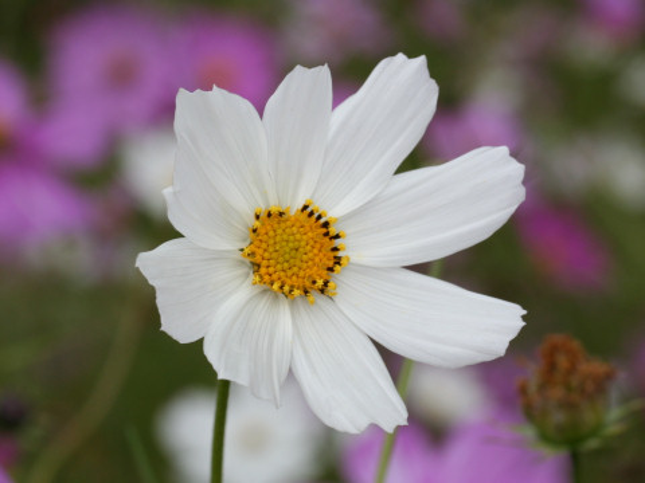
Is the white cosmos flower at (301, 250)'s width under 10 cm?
Yes
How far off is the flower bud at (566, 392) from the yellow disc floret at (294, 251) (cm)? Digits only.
6.7
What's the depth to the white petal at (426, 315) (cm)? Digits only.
28.1
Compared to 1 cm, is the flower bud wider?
Yes
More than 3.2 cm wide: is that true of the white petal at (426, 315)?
No
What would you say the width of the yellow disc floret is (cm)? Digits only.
1.7
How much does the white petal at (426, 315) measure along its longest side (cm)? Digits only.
2.9
